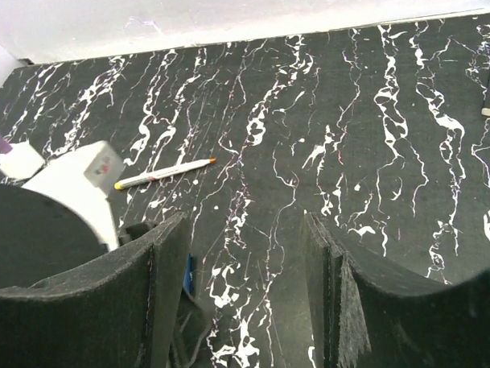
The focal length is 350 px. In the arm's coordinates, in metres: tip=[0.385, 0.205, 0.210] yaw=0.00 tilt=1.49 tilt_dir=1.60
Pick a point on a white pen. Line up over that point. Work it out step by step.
White pen: at (180, 168)
Spot straight below the gripper: (318, 320)
Offset right in the picture ≈ -0.150 m
Offset up in the picture ≈ 0.185 m
Picture right, in the arm's axes = (cos(yaw), sin(yaw)) = (cos(0.00), sin(0.00)) = (1.000, 0.000)
Picture up, in the arm's axes = (-sin(yaw), cos(yaw)) = (0.000, 1.000)
Move = offset right × picture right + offset up × picture up = -0.150 × (1.000, 0.000) + 0.185 × (0.000, 1.000) = (-0.150, 0.185) m
Goal = tip + move = (0.385, 0.205) + (-0.150, 0.185) = (0.235, 0.390) m
Length of the move = √((-0.150)² + 0.185²) = 0.238 m
Already lined up (within 0.02 m)? 0.238 ≥ 0.02, so no
